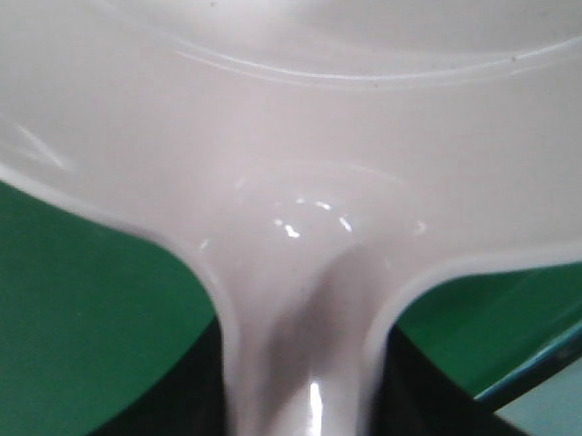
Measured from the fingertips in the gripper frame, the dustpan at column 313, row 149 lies 3 mm to the right, 43 mm up and 18 mm forward.
